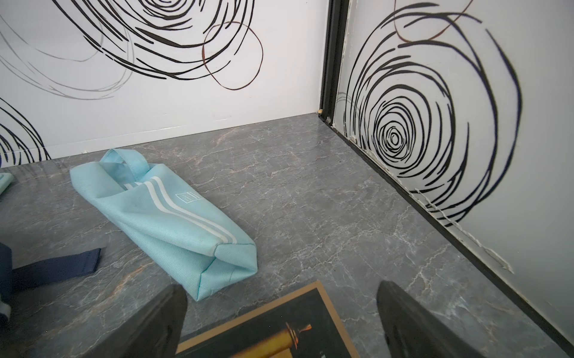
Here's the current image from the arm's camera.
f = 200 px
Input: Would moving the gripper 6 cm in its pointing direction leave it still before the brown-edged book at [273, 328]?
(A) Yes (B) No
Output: B
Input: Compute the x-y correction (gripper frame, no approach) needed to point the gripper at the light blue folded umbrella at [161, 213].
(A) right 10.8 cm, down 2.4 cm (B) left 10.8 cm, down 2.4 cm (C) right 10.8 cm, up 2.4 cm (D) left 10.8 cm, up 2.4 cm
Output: B
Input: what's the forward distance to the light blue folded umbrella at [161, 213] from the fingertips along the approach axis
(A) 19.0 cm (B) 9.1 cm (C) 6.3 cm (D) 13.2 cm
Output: B
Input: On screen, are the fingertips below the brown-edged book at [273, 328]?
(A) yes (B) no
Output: B
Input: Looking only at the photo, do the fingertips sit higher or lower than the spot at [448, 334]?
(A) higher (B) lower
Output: A
